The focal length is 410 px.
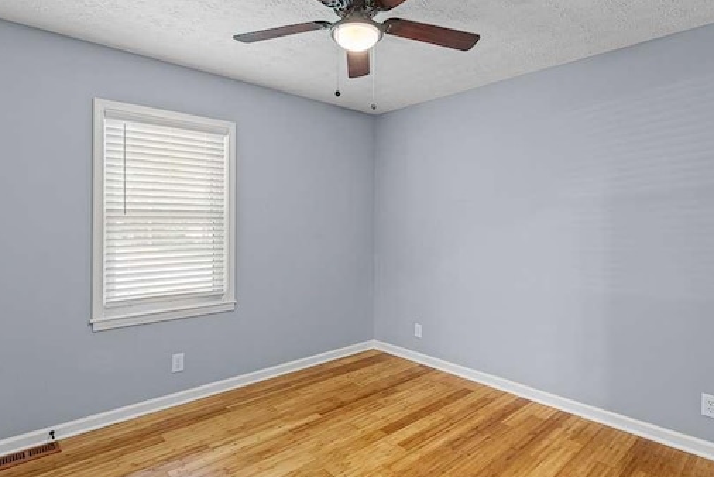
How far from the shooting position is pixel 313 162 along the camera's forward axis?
3.93 metres

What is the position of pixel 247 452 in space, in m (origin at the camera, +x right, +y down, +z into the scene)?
(-0.66, 1.29, 2.49)

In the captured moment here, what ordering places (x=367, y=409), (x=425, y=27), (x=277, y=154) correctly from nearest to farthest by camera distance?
(x=425, y=27), (x=367, y=409), (x=277, y=154)

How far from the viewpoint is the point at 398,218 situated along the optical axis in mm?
4248

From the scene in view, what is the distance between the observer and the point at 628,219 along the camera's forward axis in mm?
2696

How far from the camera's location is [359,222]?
436cm

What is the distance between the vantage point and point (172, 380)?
3120mm

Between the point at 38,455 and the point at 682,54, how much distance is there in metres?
4.59

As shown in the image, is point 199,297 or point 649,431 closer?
point 649,431

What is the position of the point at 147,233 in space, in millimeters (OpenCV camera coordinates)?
(-1523, -39, 2992)

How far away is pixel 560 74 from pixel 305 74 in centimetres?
198

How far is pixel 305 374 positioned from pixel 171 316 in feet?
4.26

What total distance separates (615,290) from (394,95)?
8.00ft

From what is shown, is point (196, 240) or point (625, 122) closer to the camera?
point (625, 122)

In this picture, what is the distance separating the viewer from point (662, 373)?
2559 mm

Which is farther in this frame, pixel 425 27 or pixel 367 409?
pixel 367 409

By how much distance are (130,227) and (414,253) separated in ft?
8.21

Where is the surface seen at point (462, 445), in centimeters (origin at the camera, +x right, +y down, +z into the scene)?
(66, 130, 256)

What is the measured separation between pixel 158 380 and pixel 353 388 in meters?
1.50

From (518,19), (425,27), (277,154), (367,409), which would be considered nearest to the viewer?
(425,27)

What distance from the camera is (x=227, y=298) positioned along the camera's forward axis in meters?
3.39

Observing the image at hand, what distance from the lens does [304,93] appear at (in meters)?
3.73

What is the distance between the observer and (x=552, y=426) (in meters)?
2.79
